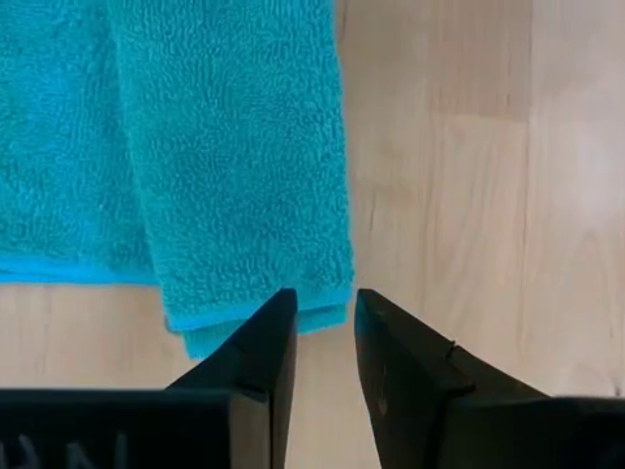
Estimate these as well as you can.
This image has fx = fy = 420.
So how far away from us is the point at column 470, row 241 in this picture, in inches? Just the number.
7.0
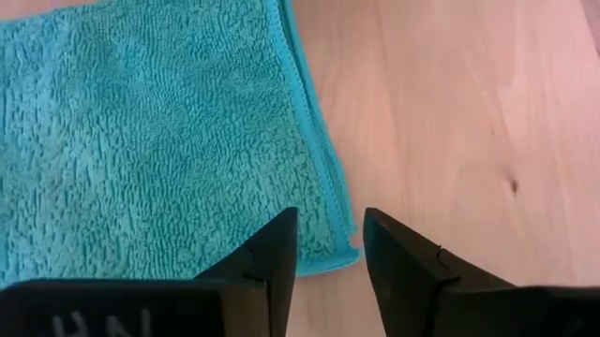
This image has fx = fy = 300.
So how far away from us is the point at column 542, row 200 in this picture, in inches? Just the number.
4.9
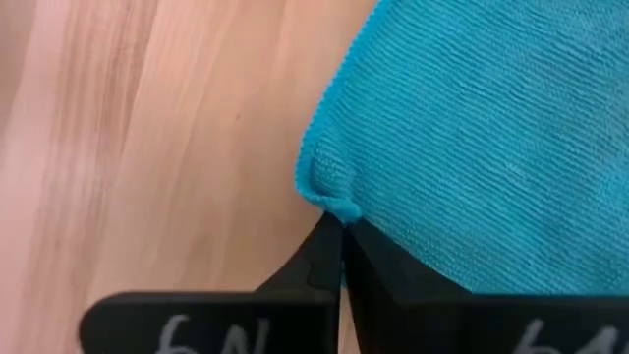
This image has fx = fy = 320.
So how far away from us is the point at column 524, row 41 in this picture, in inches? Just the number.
3.9
